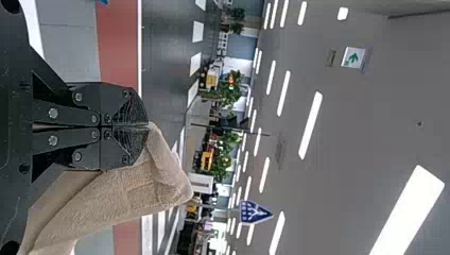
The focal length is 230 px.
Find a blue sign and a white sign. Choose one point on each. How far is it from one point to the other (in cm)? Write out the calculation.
Blue sign: at (255, 213), depth: about 332.1 cm
White sign: at (353, 56), depth: about 268.7 cm
Difference in the image plane: about 233.8 cm
Depth difference = 332.1 - 268.7 = 63.4 cm
Total distance = sqrt(difference in the image plane^2 + depth difference^2) = sqrt(233.8^2 + 63.4^2) = 242.2 cm
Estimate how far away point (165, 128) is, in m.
4.50
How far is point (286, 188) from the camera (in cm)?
506.8
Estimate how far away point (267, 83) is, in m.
8.96
